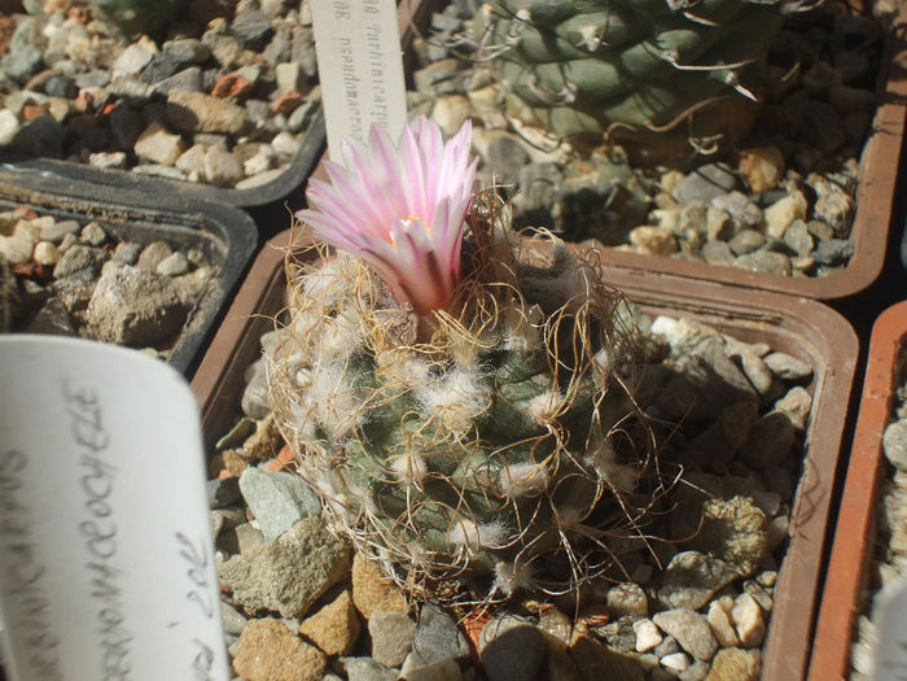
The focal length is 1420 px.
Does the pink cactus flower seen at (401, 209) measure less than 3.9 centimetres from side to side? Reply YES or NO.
YES.

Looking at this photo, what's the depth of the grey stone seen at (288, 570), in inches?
That's 6.8 inches.

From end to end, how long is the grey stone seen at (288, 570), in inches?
It's about 0.6 inches long.

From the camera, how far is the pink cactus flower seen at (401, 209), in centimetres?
I'd say 14.5 centimetres.

